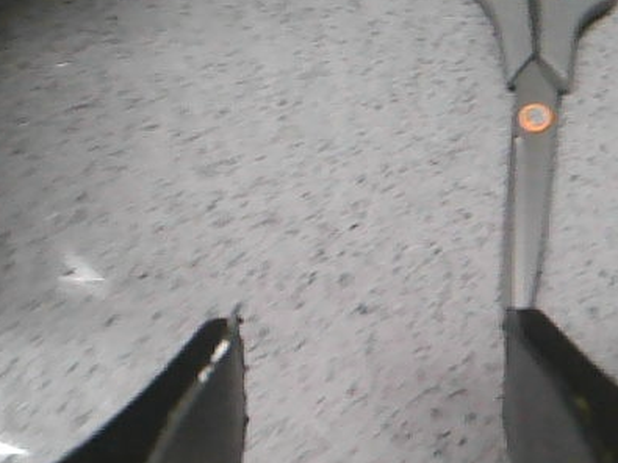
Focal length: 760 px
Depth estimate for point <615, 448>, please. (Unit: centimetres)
7.6 cm
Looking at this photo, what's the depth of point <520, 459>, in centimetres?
10.6 cm
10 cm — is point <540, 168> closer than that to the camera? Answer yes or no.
No
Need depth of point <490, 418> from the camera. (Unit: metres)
0.240 m
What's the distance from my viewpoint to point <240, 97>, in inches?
11.3 in
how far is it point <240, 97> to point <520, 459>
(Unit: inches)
8.1 in
